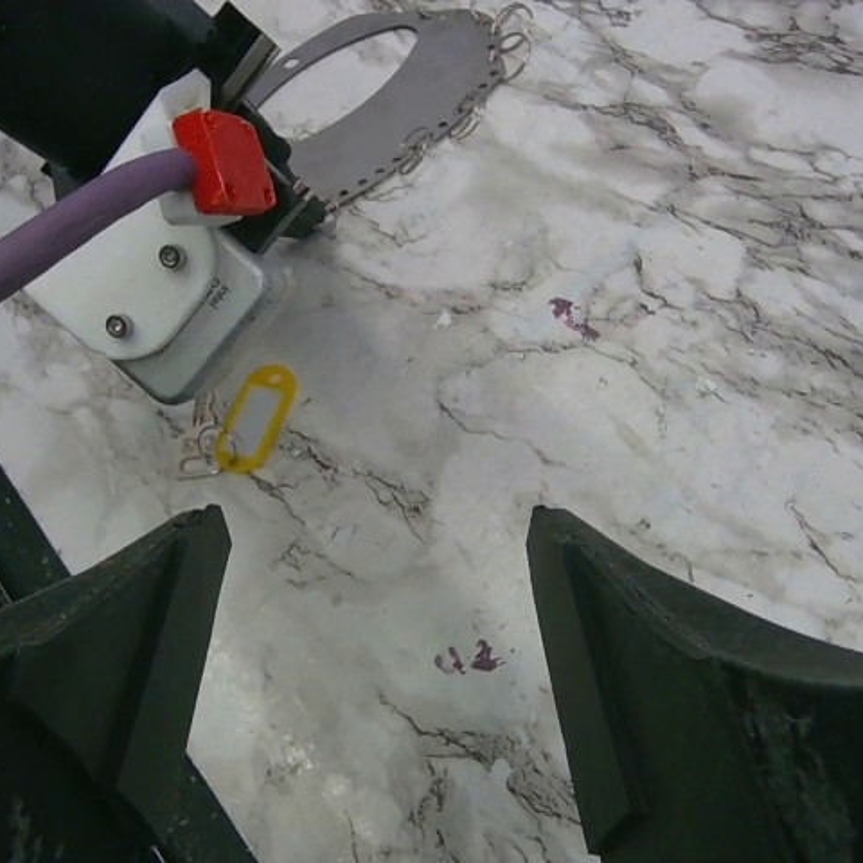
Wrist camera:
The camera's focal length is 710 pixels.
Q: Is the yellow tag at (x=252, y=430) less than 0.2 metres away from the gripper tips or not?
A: yes
